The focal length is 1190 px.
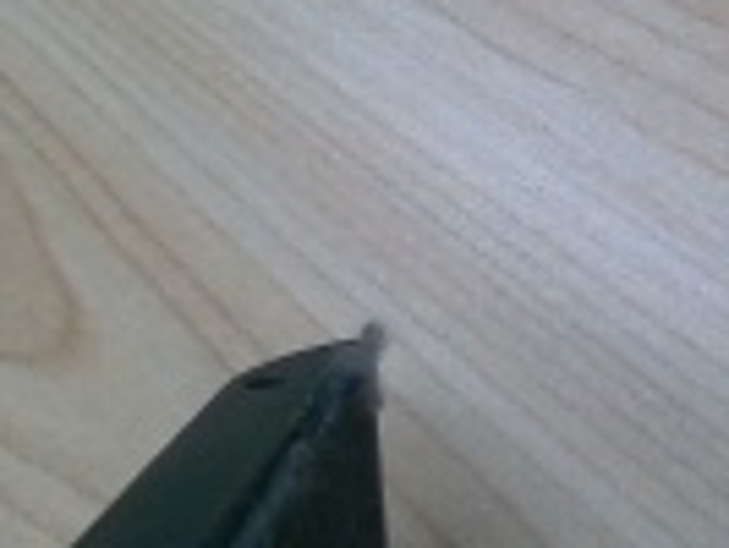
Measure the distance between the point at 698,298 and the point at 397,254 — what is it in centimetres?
3.1

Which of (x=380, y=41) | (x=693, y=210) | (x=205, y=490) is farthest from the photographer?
(x=380, y=41)

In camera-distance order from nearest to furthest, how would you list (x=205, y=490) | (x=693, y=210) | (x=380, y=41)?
(x=205, y=490) → (x=693, y=210) → (x=380, y=41)

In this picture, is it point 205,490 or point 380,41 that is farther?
point 380,41

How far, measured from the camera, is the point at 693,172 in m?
0.122

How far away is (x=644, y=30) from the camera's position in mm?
134

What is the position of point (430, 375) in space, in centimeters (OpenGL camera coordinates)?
(0.7, -1.0, -11.5)

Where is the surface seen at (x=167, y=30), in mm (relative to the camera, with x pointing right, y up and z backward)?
(-21, 28, -147)

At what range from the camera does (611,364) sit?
4.39 inches

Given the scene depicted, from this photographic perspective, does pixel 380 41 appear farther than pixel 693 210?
Yes

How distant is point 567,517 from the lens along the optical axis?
10.4 cm

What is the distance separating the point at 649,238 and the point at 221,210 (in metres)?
0.044

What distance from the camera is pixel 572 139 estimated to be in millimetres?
127

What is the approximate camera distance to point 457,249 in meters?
0.122

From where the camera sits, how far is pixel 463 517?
10.6 cm

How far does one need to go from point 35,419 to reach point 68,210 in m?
0.024

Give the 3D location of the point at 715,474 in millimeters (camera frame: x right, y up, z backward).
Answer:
(31, -18, -103)

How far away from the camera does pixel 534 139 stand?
0.421ft

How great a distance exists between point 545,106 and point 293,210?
0.095 feet

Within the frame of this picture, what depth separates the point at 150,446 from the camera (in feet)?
0.384

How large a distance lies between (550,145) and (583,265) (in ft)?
0.053
